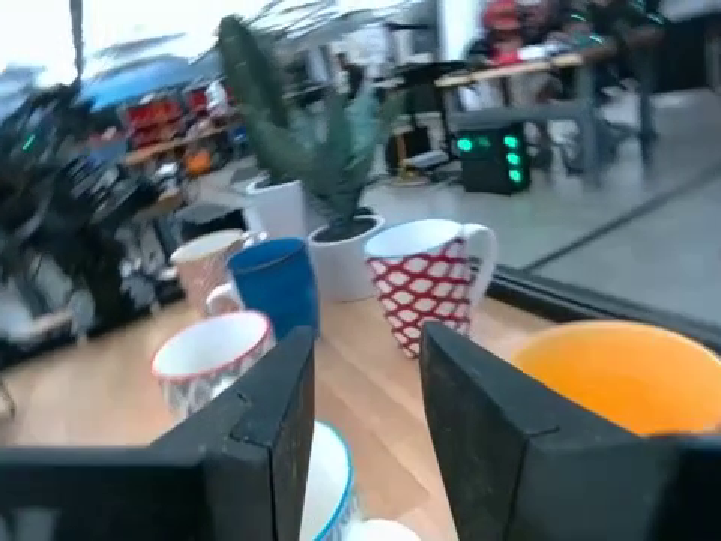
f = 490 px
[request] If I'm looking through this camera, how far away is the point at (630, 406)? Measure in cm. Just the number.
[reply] 23.8
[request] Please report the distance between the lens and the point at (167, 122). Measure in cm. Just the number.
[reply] 403.2
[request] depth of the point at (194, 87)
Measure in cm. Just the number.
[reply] 405.0
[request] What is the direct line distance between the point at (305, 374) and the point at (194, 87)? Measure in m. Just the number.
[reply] 4.495
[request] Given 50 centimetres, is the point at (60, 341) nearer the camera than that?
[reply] Nope.
